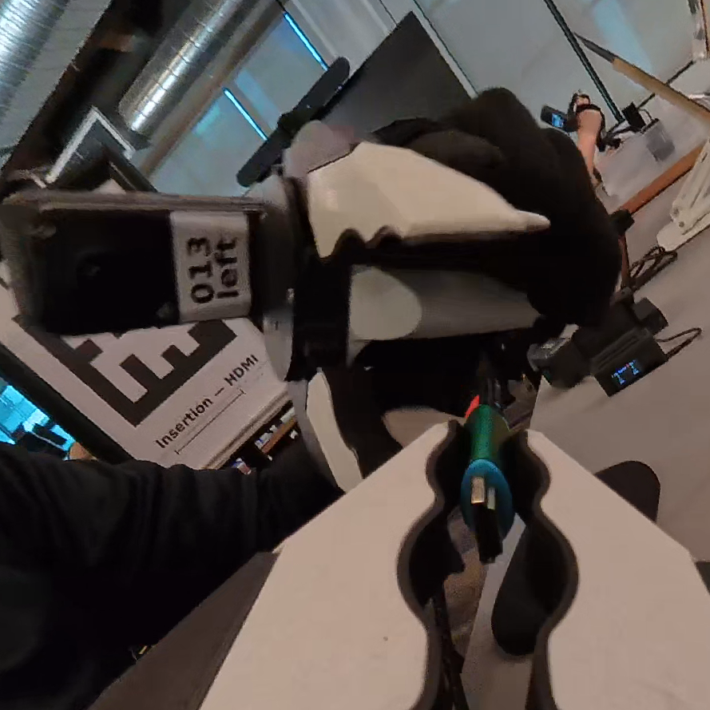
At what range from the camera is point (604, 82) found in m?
4.62

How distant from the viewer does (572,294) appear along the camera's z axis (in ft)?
0.76

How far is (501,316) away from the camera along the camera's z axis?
23.3 cm

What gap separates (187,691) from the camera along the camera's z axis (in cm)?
7.3

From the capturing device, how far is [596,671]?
6.6 centimetres

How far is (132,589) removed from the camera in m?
0.44

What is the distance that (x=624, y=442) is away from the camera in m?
0.57
